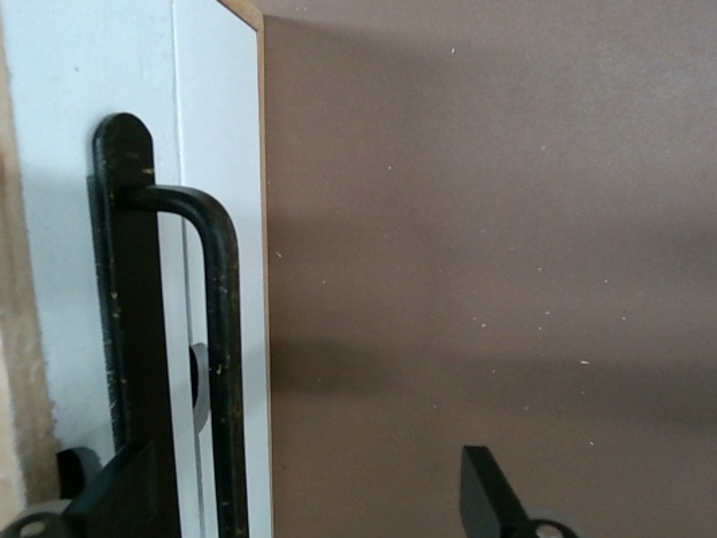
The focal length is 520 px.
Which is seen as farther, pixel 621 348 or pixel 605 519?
pixel 605 519

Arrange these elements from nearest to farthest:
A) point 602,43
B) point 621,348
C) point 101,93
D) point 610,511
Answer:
point 101,93, point 602,43, point 621,348, point 610,511

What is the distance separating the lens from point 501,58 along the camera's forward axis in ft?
0.910

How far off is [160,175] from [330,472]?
23.9 centimetres

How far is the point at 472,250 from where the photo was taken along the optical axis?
0.300m

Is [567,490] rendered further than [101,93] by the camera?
Yes

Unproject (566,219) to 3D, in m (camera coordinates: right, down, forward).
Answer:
(0.114, -0.027, 0.290)

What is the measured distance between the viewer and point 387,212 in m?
0.301

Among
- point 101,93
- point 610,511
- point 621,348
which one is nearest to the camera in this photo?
point 101,93

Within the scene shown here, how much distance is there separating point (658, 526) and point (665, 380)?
9.6cm

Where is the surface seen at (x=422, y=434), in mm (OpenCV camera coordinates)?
(40, 104, 327)

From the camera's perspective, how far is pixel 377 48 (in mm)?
284

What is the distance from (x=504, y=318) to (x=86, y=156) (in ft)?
0.785

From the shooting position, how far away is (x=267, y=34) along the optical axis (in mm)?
289

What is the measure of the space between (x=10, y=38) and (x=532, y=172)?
24.7cm

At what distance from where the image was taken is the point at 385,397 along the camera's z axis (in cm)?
32.5

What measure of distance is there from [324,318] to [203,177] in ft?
0.434

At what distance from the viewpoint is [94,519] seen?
113 mm

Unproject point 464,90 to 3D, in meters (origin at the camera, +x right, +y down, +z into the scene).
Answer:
(0.057, -0.096, 0.283)

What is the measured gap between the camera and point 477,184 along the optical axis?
0.959 ft

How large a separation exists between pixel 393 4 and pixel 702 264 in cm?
21.8

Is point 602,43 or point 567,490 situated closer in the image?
point 602,43

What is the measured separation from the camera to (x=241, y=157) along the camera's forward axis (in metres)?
0.263
